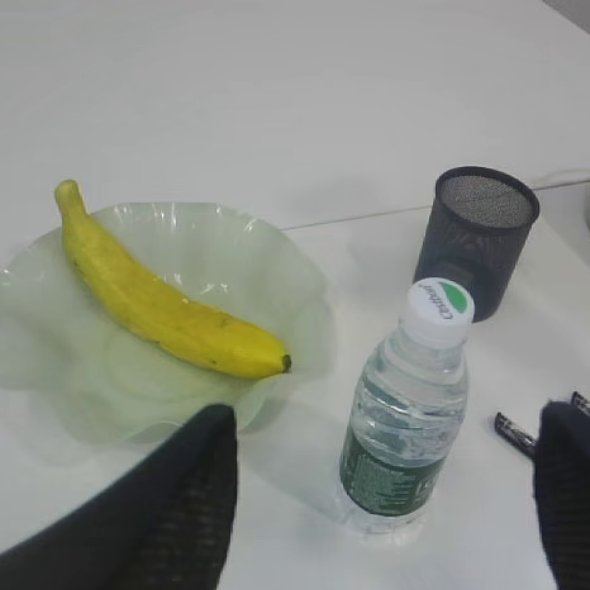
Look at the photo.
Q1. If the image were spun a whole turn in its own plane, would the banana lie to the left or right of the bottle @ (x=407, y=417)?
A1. left

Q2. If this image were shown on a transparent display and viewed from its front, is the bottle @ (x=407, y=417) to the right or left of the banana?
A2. right

